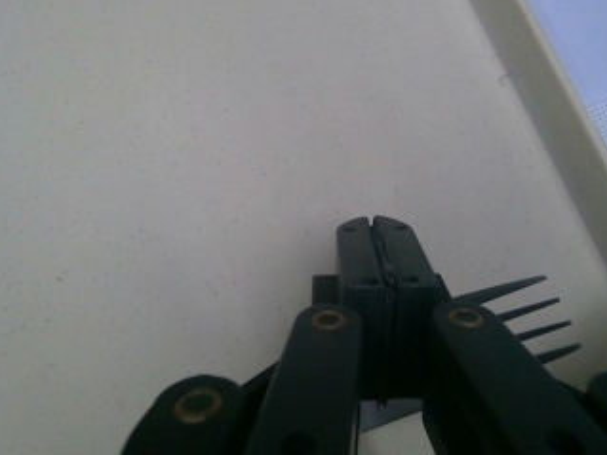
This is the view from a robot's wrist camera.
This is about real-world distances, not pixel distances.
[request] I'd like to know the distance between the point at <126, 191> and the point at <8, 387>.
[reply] 5.6 cm
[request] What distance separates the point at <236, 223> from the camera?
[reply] 11.7 cm
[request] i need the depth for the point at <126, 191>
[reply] 11.9 cm
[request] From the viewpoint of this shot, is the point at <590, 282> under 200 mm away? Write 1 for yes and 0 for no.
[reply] 1
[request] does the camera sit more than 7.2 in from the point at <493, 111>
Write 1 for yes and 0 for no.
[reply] 0
